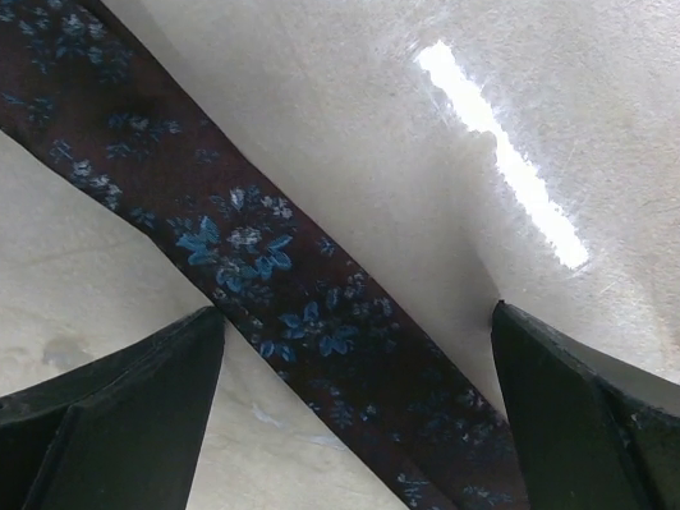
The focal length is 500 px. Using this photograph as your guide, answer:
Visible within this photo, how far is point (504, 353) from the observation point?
0.450ft

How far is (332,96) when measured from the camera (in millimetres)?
132

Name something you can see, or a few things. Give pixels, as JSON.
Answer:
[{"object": "tie", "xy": [274, 311]}]

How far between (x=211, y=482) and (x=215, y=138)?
0.12 metres

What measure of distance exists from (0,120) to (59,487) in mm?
100

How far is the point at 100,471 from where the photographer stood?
8.2 cm

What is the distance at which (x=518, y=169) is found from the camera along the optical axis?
0.447ft

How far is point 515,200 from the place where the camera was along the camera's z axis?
139 mm

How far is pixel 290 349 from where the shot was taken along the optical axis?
146 millimetres

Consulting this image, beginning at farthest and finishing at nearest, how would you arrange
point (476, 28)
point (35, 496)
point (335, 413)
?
point (335, 413) → point (476, 28) → point (35, 496)

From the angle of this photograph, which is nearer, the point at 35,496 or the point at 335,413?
the point at 35,496

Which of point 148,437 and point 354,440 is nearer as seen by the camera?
point 148,437

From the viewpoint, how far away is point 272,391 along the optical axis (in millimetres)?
161

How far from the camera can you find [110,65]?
12.5 centimetres

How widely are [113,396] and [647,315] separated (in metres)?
0.15

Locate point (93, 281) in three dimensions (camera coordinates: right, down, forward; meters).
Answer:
(-0.073, 0.008, 0.152)

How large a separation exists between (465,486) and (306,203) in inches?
4.04

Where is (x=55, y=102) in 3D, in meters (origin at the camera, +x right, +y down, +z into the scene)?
(-0.071, -0.038, 0.126)
